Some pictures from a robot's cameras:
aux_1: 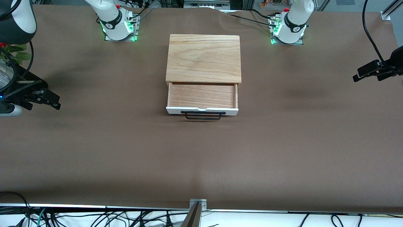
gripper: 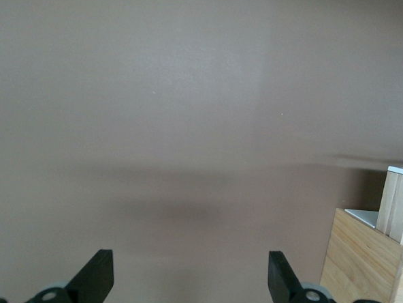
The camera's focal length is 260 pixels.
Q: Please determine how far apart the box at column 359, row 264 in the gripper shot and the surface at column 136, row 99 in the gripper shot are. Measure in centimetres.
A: 57.2 centimeters
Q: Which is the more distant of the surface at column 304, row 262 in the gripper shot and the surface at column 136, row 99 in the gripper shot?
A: the surface at column 304, row 262 in the gripper shot
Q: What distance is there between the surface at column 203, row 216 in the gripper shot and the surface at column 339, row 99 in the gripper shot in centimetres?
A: 40.8 centimeters
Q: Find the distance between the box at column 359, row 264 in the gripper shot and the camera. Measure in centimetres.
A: 52.7 centimeters
